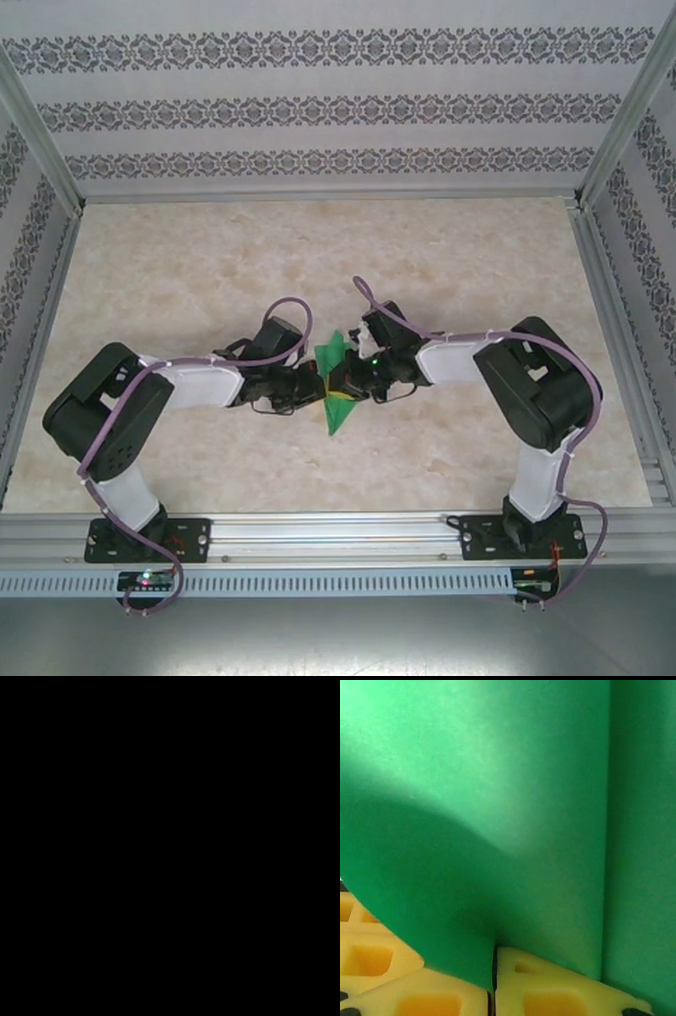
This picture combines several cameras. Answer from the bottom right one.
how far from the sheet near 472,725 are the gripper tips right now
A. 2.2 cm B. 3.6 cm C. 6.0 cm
C. 6.0 cm
